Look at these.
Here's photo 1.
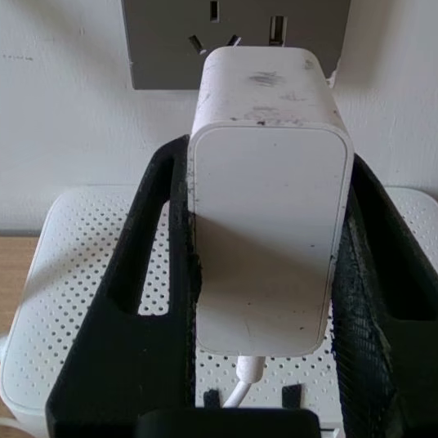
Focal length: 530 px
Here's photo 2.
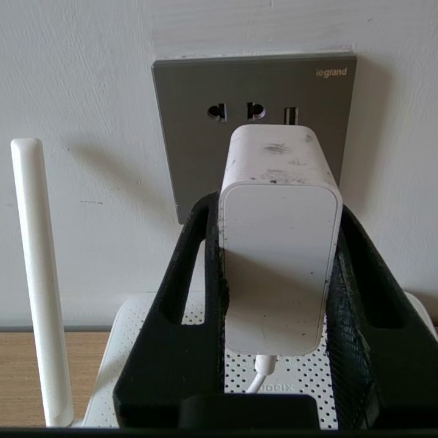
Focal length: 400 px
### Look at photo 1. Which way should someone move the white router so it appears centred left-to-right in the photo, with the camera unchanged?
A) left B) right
B) right

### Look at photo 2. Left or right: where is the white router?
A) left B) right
B) right

